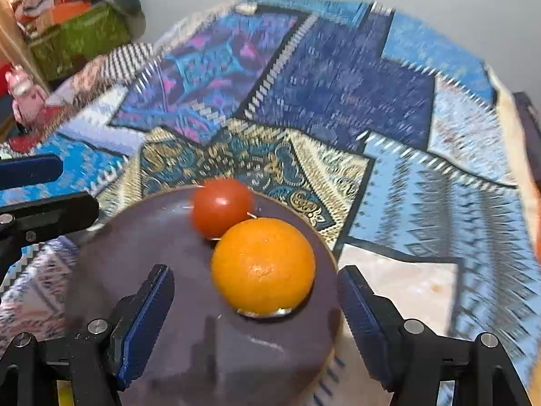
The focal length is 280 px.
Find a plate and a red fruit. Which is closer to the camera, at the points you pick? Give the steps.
Plate: at (171, 332), depth ≈ 17.1 cm
Red fruit: at (221, 208), depth ≈ 19.5 cm
Comparison: 17.1 < 19.5
Answer: plate
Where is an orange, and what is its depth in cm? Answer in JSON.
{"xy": [263, 267], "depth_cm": 15.7}
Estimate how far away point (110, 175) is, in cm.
28.1
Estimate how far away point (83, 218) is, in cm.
11.5
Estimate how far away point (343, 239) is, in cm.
20.7
